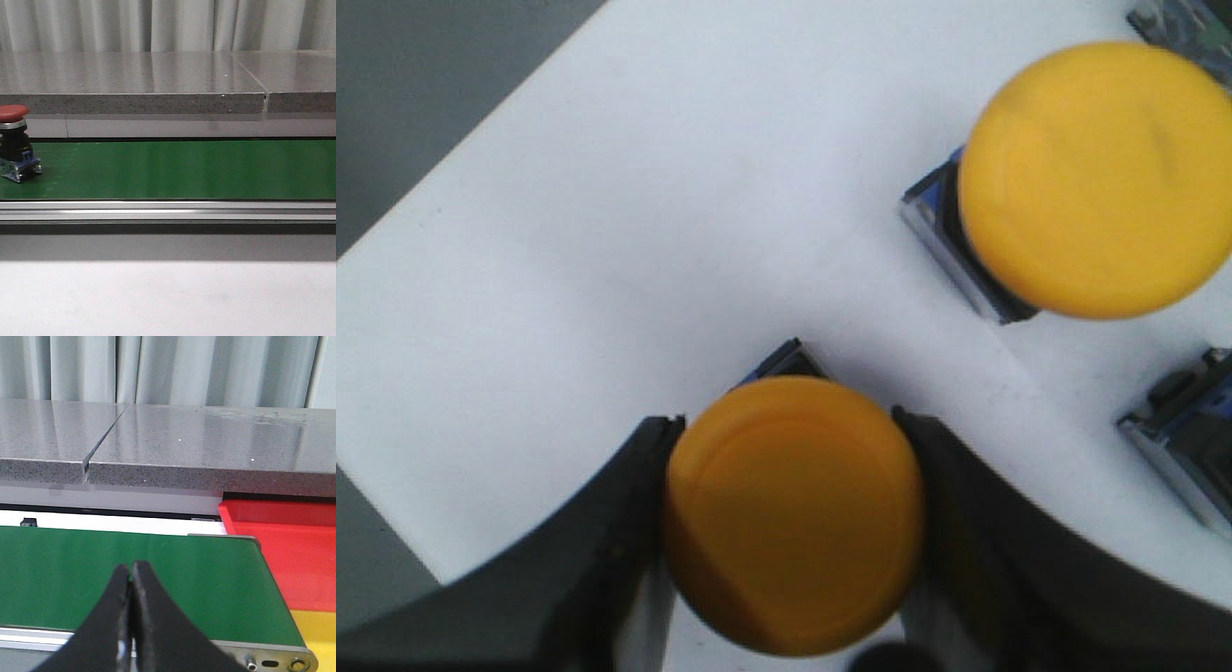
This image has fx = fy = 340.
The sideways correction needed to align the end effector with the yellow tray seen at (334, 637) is 8 in to the right.
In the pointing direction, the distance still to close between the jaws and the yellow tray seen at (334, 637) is 7 in.
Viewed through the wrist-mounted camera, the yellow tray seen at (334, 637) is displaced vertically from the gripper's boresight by 7 in down.
